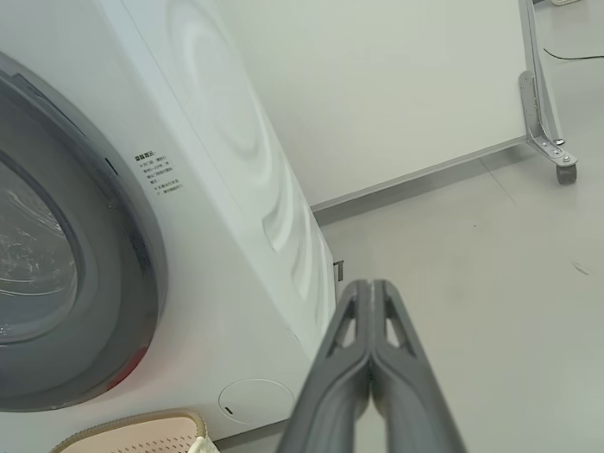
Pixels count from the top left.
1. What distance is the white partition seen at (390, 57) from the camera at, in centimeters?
103.4 centimeters
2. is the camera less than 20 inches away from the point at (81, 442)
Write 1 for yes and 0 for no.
0
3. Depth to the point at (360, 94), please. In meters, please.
1.077 meters
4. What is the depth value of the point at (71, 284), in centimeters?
57.8 centimeters
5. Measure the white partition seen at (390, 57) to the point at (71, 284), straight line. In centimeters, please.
83.0 centimeters
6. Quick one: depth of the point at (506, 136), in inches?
43.2 inches
